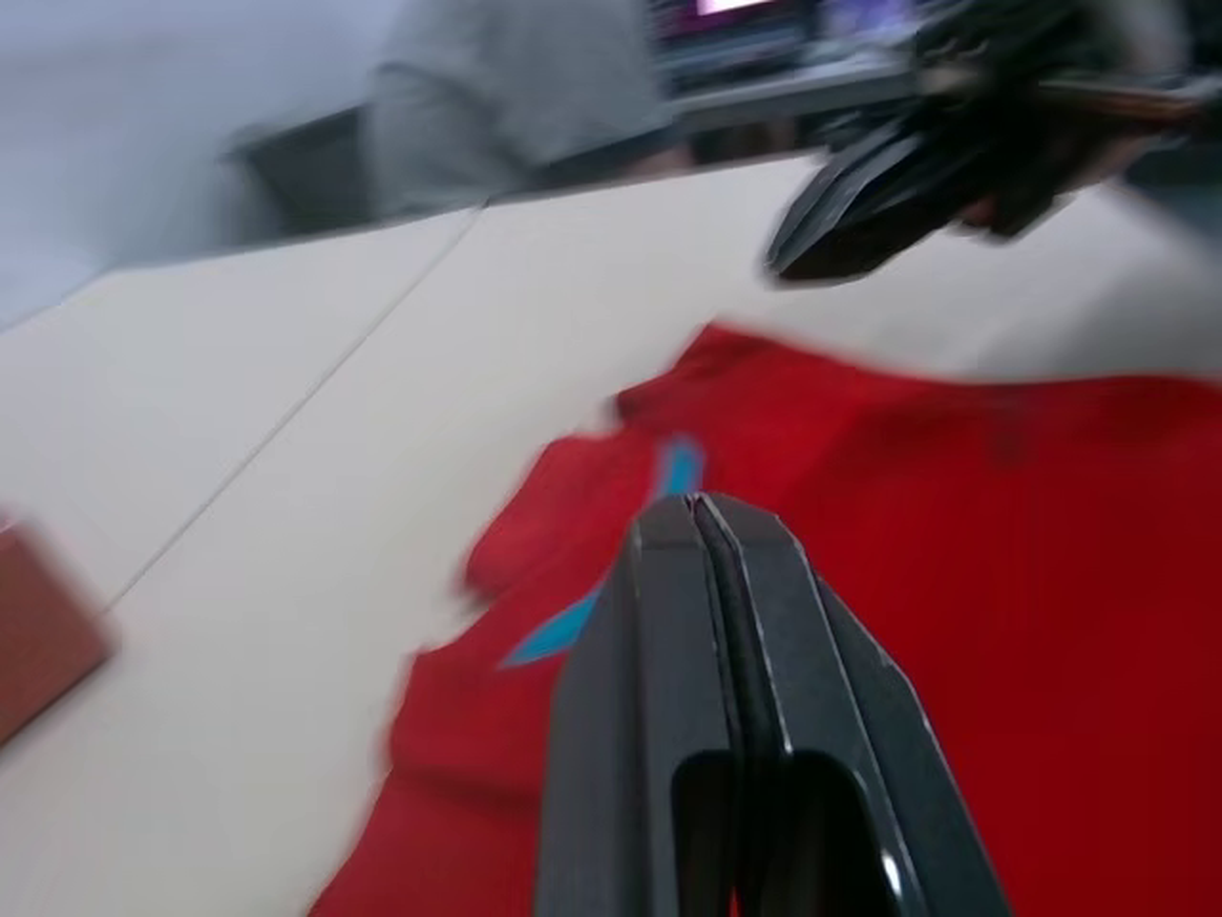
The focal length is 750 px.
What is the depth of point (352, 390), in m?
0.38
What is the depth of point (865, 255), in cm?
20.8
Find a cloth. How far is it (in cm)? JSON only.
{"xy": [516, 96], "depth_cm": 81.6}
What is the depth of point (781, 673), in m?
0.06
